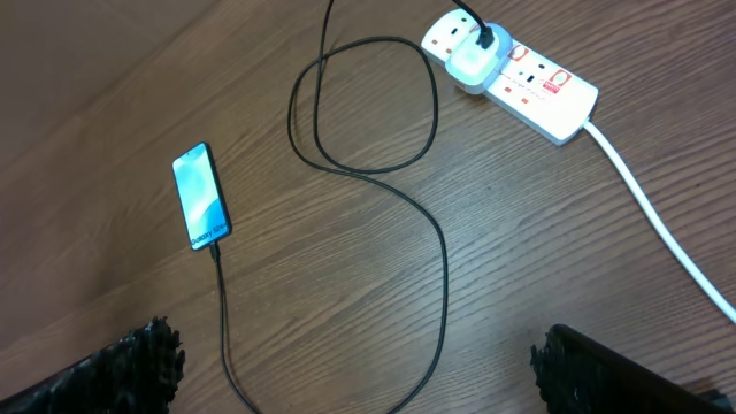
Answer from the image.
Which way, and how far, should the hand shift sideways to be centered on the white socket strip at column 537, row 90?
right: 18.0 centimeters

How far to go forward till I'm level with the white socket strip at column 537, row 90?
33.7 centimeters

How far vertically does the white socket strip at column 537, row 90 sit from the gripper's forward line, in the gripper's own frame?
up: 1.9 centimeters

